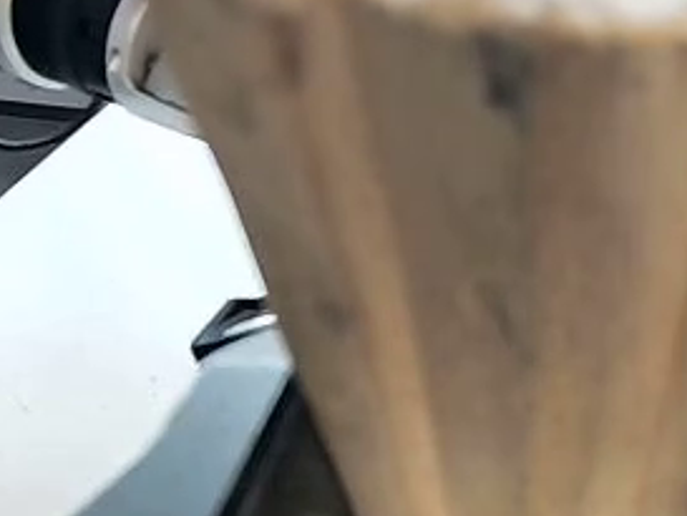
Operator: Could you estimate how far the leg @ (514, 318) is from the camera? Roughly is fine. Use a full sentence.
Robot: The range from the camera to the leg @ (514, 318) is 61 mm.
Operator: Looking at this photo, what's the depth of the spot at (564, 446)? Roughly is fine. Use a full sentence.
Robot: From the lens, the spot at (564, 446) is about 65 mm away.
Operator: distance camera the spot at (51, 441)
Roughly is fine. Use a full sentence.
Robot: From the lens, the spot at (51, 441) is about 322 mm away.
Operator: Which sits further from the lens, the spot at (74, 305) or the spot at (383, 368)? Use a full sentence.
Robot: Of the spot at (383, 368) and the spot at (74, 305), the one with the larger depth is the spot at (74, 305).
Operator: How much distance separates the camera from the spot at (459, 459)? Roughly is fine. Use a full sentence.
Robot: In this image, the depth of the spot at (459, 459) is roughly 69 mm.
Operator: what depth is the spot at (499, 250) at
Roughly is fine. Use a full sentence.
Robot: The camera sees the spot at (499, 250) at a depth of 60 mm.
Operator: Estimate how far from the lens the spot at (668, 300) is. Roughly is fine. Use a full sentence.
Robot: The scene depth at the spot at (668, 300) is 58 mm.
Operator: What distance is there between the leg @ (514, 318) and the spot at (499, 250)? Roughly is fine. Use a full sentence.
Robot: As the crow flies, the leg @ (514, 318) to the spot at (499, 250) is 6 mm.
